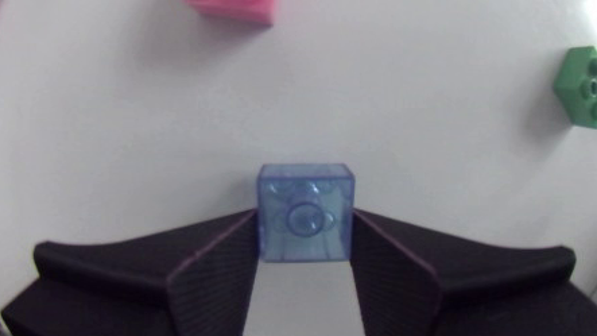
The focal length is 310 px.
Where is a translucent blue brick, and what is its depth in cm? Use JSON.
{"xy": [306, 192], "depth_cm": 9.5}
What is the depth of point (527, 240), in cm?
13.1
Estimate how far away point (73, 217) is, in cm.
11.9
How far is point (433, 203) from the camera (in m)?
0.124
